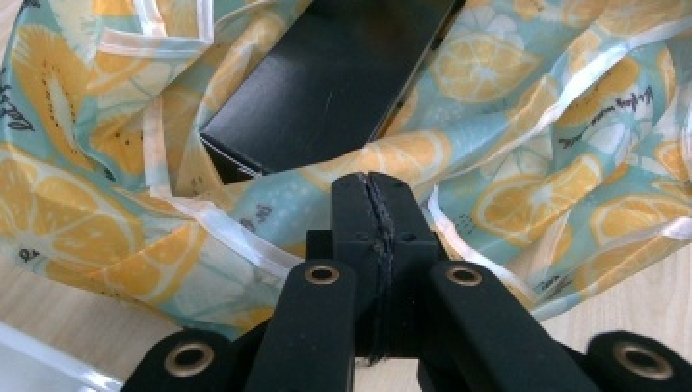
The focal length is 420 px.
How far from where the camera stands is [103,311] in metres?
0.156

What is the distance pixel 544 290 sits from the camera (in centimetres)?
15.9

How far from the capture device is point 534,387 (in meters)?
0.049

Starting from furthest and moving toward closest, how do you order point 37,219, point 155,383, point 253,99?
point 253,99 > point 37,219 > point 155,383

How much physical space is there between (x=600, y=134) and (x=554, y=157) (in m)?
0.019

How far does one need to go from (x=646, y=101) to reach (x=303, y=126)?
0.142 meters

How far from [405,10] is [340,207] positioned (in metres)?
0.120

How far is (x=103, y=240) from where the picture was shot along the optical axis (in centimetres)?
8.8

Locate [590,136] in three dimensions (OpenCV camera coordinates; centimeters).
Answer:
(9.7, -2.4, 16.9)

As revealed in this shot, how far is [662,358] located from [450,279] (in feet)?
0.094

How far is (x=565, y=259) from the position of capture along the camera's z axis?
0.530ft

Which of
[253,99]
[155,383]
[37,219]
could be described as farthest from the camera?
[253,99]

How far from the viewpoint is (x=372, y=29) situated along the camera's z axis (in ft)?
0.541

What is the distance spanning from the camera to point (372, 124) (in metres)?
0.145

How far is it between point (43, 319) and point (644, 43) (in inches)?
10.45

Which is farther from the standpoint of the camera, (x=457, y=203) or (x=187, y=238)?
(x=457, y=203)

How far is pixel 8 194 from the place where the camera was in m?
0.085

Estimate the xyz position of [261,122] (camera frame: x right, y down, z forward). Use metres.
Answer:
(-0.028, -0.024, 0.138)

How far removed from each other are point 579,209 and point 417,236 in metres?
0.114

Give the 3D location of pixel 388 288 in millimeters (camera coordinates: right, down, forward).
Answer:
(8, 17, 77)

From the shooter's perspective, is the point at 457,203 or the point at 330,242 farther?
the point at 457,203

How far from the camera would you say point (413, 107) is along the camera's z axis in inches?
7.12

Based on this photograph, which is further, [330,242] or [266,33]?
[266,33]
